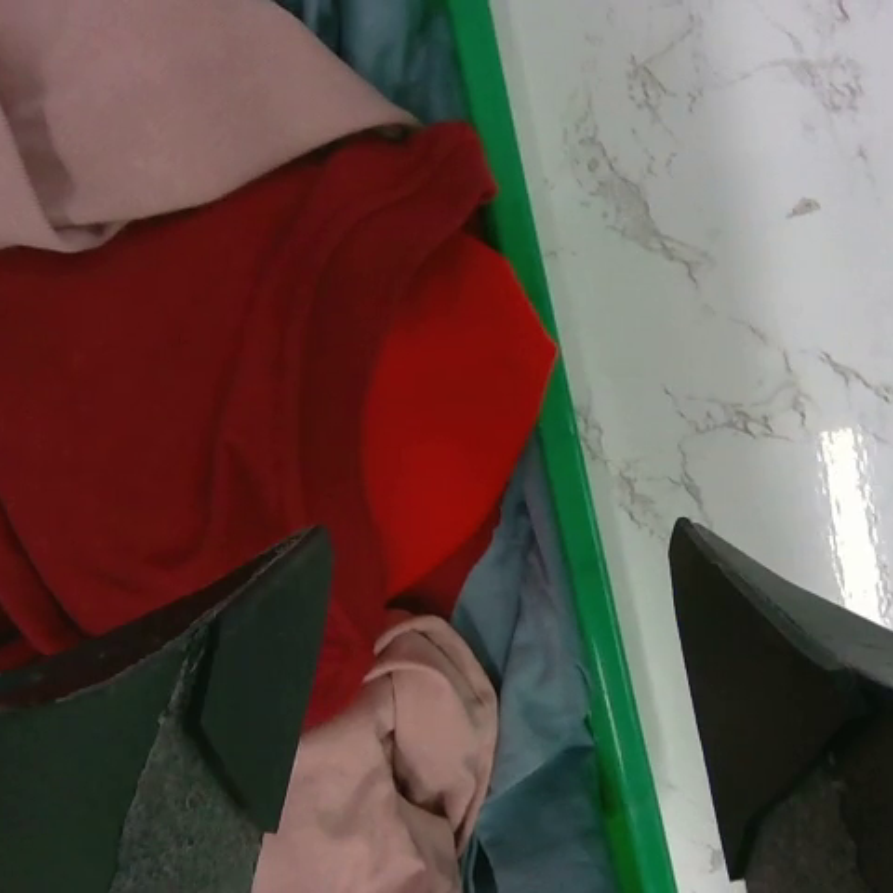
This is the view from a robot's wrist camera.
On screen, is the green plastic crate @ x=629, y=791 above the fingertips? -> No
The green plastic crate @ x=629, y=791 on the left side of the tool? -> No
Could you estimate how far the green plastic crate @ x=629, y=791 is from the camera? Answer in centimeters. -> 23.9
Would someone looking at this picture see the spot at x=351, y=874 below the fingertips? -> Yes
